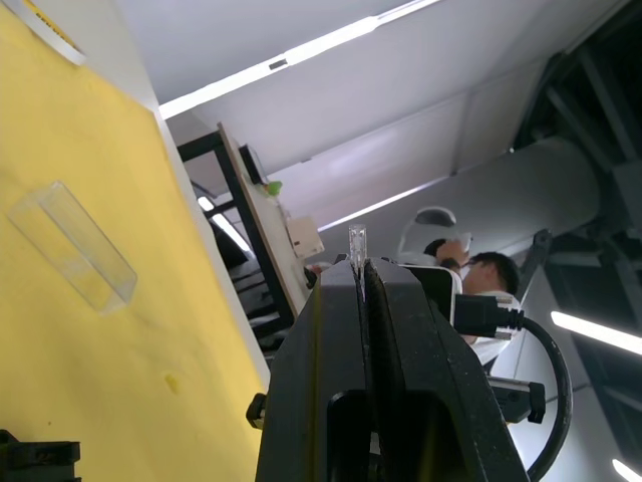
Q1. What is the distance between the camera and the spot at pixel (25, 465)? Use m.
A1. 0.146m

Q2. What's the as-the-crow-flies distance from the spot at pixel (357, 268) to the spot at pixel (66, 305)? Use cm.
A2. 21.5cm

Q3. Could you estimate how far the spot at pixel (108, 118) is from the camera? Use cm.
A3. 44.7cm

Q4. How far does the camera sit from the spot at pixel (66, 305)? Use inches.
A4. 9.2in

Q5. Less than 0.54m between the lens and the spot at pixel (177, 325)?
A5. yes

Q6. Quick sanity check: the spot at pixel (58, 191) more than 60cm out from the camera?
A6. no

